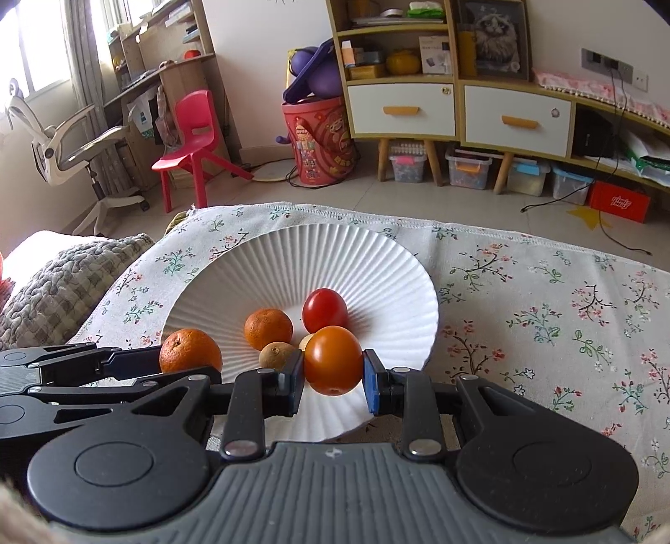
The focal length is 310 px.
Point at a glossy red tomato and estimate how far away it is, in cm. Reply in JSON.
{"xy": [324, 309], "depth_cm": 22.0}
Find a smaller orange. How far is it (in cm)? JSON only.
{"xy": [268, 325], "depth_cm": 21.9}
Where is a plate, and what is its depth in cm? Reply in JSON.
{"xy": [387, 289], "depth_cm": 23.8}
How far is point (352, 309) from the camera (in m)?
0.246
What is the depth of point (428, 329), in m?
0.189
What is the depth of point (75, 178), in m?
1.223
